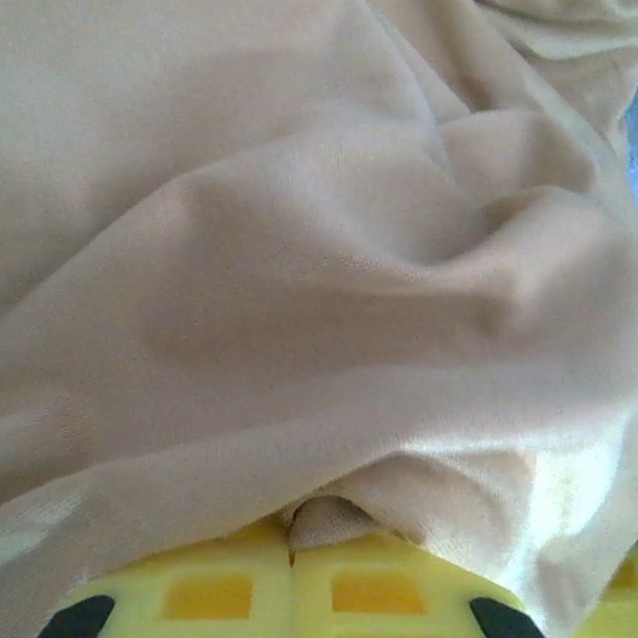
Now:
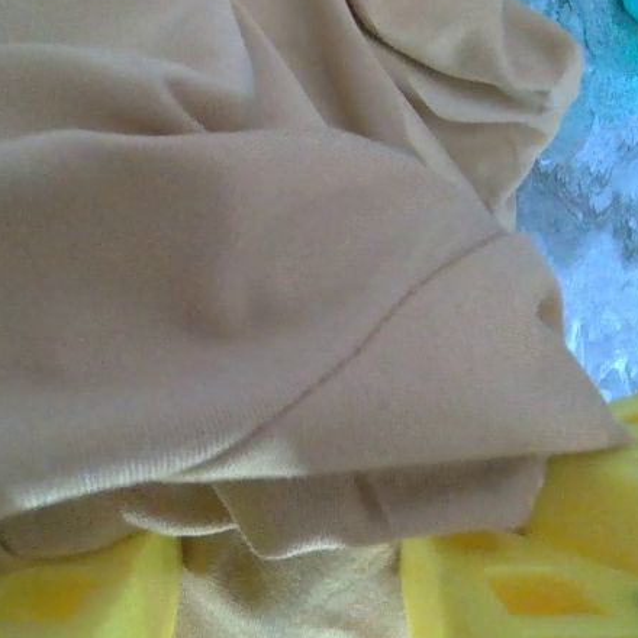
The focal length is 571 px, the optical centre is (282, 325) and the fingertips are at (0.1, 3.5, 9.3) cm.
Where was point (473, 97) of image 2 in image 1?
[578, 35]
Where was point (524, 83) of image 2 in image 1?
[631, 10]
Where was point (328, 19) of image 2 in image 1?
out of view
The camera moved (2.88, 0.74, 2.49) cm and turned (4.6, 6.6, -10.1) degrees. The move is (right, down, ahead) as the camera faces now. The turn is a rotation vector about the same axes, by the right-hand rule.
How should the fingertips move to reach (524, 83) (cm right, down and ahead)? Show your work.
In image 1: (631, 10)
Lens distortion: small
Corrected for the turn = (631, 10) rotated by (-4.6, -6.6, 10.1) degrees = (577, 138)
Disparity in y = 138 - 83 = 55 px
Pixels from centre = 138 - 325 = -187 px
Depth = (focal length * move down - pixels from centre * move ahead) / disparity = (571 * 0.74 - (-187) * 2.49) / 55 = (422.54 - (-465.63)) / 55 = 888.17 / 55 = 16.1 cm
Right of the camera = (x - centre x) * depth / focal length = (524 - 282) * 16.1 / 571 = 6.8 cm
Down from the camera = (y - centre y) * depth / focal length = (83 - 325) * 16.1 / 571 = -6.8 cm
Offset = (right, down, depth) - fingertips = (6.8, -6.8, 16.1) - (0.1, 3.5, 9.3) = (6.7, -10.3, 6.8) cm
Would the fingertips close on that exact spot? no
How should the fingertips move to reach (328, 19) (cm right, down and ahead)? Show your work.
In image 1: out of view, so can't triangulate
Depth ≈ 14.3 cm
Right of the camera = (x - centre x) * depth / focal length = (328 - 282) * 14.3 / 571 = 1.2 cm
Down from the camera = (y - centre y) * depth / focal length = (19 - 325) * 14.3 / 571 = -7.7 cm
Offset = (right, down, depth) - fingertips = (1.2, -7.7, 14.3) - (0.1, 3.5, 9.3) = (1.1, -11.2, 5.0) cm
Would the fingertips close on that exact spot? no
